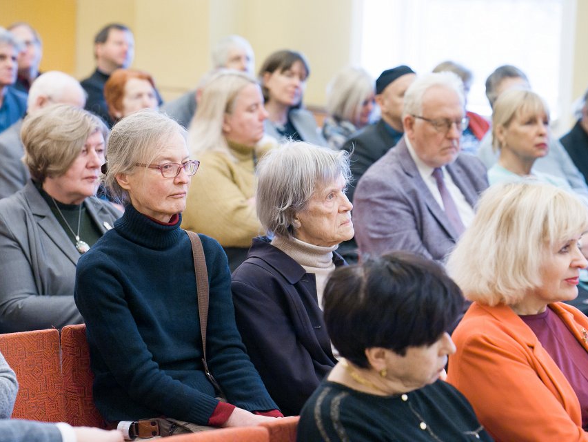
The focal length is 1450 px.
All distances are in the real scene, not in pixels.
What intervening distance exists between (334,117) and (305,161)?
18.5 ft

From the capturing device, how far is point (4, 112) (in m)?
9.31

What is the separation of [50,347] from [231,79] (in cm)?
313

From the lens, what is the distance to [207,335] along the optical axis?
4.05 meters

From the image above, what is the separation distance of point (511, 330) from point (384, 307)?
0.85 meters

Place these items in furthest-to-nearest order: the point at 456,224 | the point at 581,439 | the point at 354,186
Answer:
the point at 354,186
the point at 456,224
the point at 581,439

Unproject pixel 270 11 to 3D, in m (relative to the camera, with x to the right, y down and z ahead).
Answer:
(-0.23, -2.03, 14.12)

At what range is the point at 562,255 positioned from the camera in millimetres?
3885

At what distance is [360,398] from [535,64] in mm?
11836

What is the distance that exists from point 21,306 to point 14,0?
24.3 feet

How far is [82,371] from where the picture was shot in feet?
13.2

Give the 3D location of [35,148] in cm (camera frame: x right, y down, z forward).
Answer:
(-91, -26, 513)

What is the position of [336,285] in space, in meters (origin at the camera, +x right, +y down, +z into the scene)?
(0.09, 0.14, 3.08)

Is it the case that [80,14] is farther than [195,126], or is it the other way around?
[80,14]

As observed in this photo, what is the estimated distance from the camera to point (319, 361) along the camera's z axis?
4213 millimetres

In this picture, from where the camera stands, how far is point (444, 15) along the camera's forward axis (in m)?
14.8

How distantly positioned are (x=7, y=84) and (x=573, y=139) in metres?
3.70

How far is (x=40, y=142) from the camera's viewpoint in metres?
5.14

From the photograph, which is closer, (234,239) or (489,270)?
(489,270)

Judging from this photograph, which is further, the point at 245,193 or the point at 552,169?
the point at 552,169

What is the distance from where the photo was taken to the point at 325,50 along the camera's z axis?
1426cm

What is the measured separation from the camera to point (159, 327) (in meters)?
3.86

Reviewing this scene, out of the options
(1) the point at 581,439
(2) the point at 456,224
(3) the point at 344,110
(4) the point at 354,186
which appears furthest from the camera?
(3) the point at 344,110
